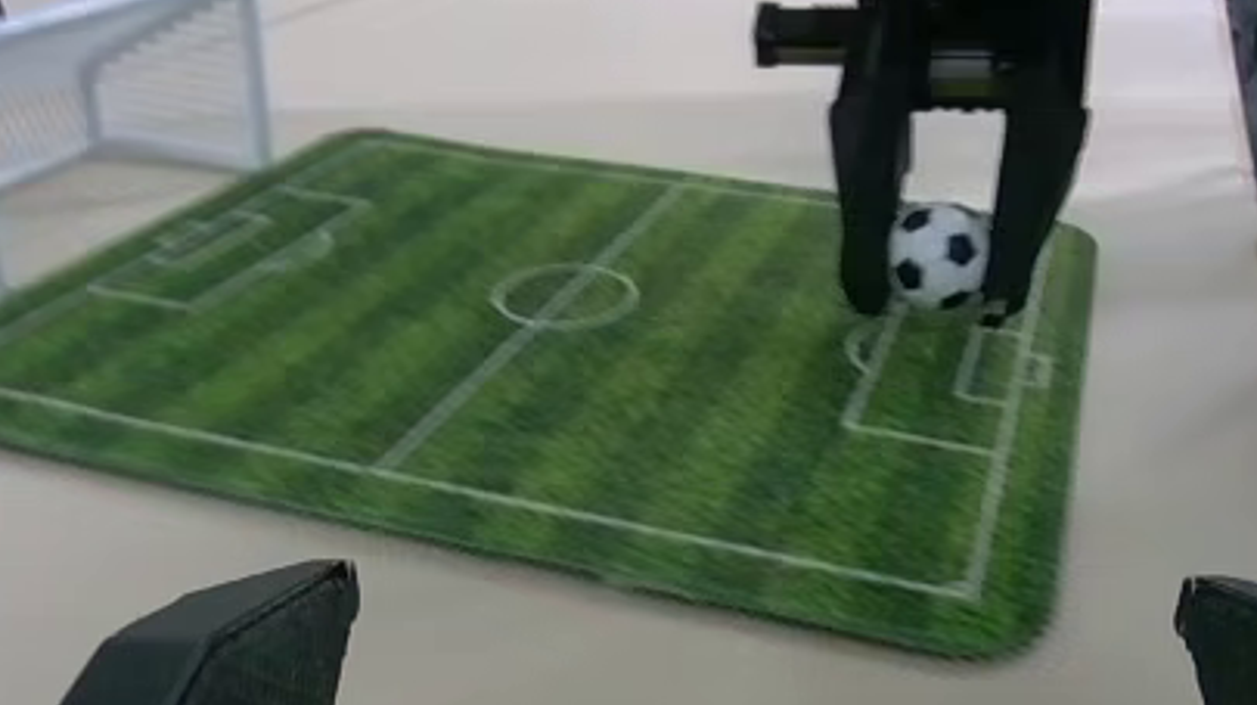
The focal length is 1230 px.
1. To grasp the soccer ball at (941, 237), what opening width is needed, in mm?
Roughly 21mm
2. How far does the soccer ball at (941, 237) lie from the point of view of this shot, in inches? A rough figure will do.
Roughly 11in
